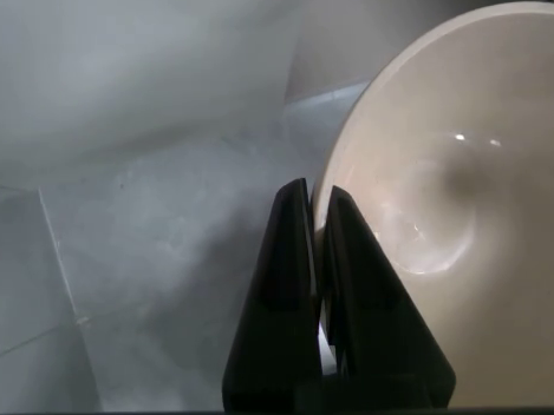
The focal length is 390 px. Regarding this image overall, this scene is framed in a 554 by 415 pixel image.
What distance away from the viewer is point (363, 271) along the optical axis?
81 millimetres

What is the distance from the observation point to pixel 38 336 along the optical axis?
21.60 inches

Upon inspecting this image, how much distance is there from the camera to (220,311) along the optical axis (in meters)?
0.686

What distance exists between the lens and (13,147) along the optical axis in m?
0.393

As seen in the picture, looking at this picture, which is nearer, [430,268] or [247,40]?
[430,268]

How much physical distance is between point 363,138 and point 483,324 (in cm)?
9.5

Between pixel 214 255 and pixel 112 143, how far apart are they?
0.927 ft

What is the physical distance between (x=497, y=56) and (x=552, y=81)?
0.084 feet

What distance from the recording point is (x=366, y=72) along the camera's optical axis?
0.579m

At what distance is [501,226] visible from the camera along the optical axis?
0.542 ft

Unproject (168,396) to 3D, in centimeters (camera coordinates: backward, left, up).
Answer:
(-68.3, 19.4, -33.9)

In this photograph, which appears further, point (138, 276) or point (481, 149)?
point (138, 276)

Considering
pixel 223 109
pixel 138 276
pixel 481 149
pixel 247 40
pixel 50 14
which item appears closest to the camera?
pixel 481 149

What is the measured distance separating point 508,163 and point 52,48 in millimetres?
282

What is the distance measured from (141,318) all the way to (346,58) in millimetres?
549

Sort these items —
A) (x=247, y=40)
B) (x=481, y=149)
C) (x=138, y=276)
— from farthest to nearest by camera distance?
1. (x=138, y=276)
2. (x=247, y=40)
3. (x=481, y=149)

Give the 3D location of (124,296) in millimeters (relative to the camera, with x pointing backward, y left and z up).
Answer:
(-671, 265, -155)

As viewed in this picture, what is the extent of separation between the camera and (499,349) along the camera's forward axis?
0.492ft

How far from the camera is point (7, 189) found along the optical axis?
51.6 centimetres

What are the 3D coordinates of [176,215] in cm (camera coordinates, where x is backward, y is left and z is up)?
(-68.1, 17.6, -1.3)

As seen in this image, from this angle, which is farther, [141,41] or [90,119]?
[90,119]

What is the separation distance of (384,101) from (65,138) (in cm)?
38.8

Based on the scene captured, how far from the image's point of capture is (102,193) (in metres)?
0.668
